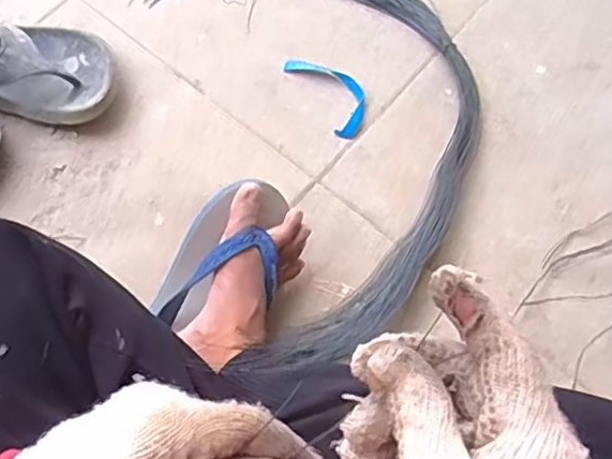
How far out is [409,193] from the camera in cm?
70.9

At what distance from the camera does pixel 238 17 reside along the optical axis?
2.610 feet

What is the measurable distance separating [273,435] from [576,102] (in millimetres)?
596

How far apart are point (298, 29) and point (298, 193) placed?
0.217 metres

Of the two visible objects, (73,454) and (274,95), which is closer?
(73,454)

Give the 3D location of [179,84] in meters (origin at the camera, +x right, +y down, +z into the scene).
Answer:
(-0.150, -0.172, 0.771)

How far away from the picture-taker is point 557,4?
2.585 feet

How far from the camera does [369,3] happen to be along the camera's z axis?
31.12 inches

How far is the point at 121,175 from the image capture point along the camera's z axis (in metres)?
0.732

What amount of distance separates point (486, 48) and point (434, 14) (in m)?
0.076

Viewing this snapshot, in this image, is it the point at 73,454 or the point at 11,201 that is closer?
the point at 73,454

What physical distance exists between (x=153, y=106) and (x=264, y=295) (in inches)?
11.62

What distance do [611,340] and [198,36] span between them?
57.1 centimetres

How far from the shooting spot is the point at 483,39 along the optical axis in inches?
30.42

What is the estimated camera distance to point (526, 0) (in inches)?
31.23

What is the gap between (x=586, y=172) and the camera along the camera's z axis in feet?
2.324

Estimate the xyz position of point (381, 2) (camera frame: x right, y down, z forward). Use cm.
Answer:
(9.1, -27.5, 79.0)

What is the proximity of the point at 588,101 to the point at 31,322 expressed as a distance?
0.623m

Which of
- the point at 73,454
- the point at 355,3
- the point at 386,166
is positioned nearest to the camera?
the point at 73,454

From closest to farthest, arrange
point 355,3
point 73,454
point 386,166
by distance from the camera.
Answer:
point 73,454
point 386,166
point 355,3

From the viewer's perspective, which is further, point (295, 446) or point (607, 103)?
point (607, 103)

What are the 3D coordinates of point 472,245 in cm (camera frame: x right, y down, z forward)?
(17.3, 1.6, 67.8)

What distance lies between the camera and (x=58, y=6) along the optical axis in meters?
0.815
